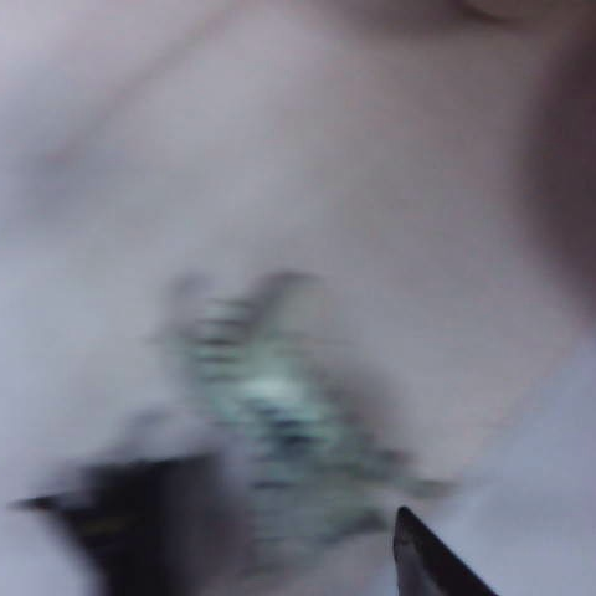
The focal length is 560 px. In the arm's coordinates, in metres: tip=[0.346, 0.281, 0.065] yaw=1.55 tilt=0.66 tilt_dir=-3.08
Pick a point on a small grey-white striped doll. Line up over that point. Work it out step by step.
Small grey-white striped doll: pixel (281, 416)
Going straight down, the gripper lands at: (201, 478)
Offset right in the image ≈ 0.018 m
Offset up in the image ≈ 0.014 m
Image right, in the arm's axes = (cos(yaw), sin(yaw)) = (cos(1.55), sin(1.55)) = (0.021, 1.000)
Image up, in the arm's axes = (-sin(yaw), cos(yaw)) = (-1.000, 0.021)
Move = offset right × image right + offset up × image up = 0.018 × (0.021, 1.000) + 0.014 × (-1.000, 0.021) = (-0.014, 0.018) m
Goal = tip + move = (0.346, 0.281) + (-0.014, 0.018) = (0.332, 0.299) m
Length of the move = √((-0.014)² + 0.018²) = 0.023 m
Lined up before the move (within 0.02 m)? 0.023 ≥ 0.02, so no
